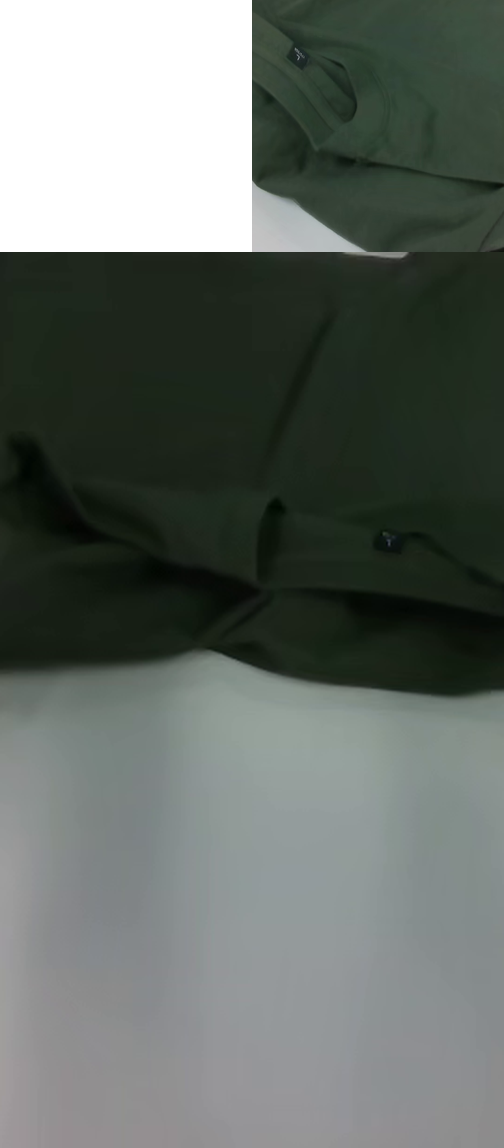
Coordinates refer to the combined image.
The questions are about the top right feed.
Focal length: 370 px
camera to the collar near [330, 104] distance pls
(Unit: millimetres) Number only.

281

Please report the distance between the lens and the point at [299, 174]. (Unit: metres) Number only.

0.257

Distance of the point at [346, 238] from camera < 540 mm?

Yes

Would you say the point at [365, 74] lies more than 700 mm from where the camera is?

No

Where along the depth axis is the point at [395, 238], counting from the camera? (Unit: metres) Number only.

0.223

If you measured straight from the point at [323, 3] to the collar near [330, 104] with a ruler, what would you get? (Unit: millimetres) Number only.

126

